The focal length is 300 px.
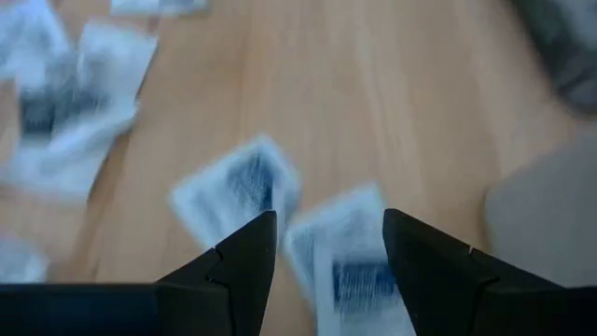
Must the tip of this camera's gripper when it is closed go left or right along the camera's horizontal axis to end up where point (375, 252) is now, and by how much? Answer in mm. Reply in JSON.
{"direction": "right", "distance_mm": 21}

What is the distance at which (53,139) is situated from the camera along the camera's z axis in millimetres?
122

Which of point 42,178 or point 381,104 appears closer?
point 42,178

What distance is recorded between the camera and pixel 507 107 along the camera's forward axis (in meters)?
0.183

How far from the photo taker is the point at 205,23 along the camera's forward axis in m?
0.167

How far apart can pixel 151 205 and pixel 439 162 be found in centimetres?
13.8

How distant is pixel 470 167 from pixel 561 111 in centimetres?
8.7

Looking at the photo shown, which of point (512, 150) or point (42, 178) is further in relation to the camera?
point (512, 150)

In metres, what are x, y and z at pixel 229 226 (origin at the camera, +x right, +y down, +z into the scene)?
(-0.029, 0.024, 0.125)

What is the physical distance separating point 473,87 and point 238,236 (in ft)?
0.569

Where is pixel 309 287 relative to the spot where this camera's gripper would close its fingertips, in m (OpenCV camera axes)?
(-0.007, 0.029, 0.012)

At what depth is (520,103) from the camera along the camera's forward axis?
0.611ft

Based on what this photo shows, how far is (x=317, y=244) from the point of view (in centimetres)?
12.7

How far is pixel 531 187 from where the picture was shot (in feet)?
0.398

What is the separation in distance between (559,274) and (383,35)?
0.152 meters

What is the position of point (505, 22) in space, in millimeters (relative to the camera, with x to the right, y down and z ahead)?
(147, -104, 217)

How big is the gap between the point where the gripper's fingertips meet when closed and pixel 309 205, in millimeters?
27

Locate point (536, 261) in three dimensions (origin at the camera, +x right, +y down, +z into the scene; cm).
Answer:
(9.0, 3.6, 11.5)

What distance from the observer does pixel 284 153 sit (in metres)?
0.144

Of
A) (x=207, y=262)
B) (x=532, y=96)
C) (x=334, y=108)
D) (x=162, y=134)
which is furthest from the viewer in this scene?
(x=532, y=96)

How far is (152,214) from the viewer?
0.122m

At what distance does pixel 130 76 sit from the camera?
143 mm

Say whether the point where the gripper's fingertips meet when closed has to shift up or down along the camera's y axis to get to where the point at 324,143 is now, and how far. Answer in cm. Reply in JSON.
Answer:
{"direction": "up", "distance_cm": 3.0}

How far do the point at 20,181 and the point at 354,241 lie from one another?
0.134m

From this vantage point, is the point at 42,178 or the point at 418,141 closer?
the point at 42,178

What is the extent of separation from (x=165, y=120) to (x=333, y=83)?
88 millimetres

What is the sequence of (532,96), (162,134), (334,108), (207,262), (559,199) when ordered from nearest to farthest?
(207,262), (559,199), (162,134), (334,108), (532,96)
